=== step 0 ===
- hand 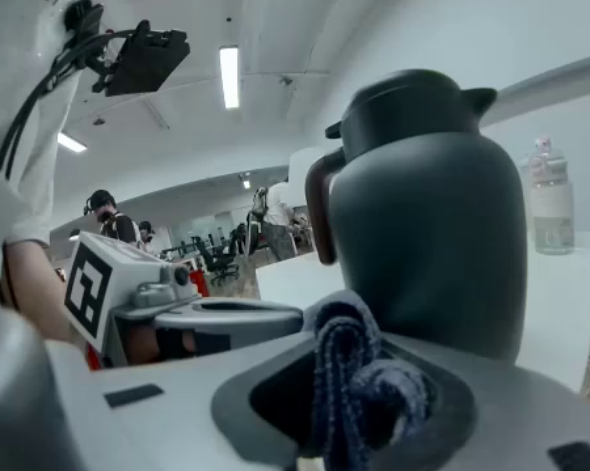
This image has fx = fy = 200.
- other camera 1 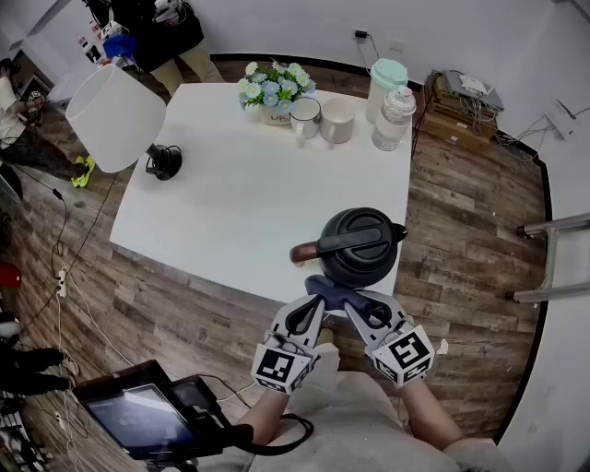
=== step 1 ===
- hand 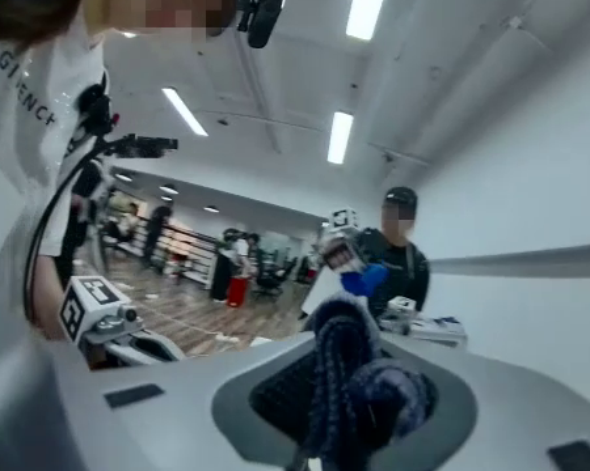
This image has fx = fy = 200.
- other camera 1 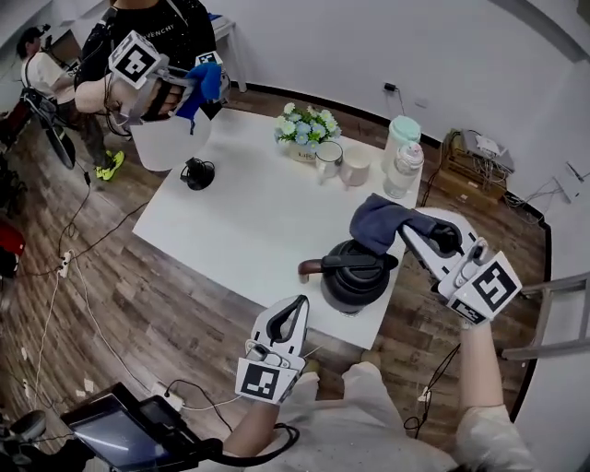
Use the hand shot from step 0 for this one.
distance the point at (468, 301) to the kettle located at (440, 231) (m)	0.04
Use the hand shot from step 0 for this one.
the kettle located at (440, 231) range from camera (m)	0.07
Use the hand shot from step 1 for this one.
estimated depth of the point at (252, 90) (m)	2.77
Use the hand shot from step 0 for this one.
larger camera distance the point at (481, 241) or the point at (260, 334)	point at (260, 334)
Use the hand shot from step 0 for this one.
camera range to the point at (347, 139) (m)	0.13
